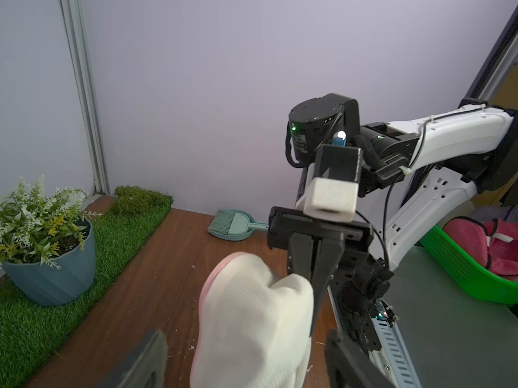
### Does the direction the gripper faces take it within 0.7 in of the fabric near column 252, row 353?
No.

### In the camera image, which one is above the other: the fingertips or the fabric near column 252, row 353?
In the camera image, the fingertips are above the fabric near column 252, row 353.

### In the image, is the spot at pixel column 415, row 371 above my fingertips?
No.

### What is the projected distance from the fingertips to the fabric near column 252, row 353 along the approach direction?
0.016 m from the fingertips.

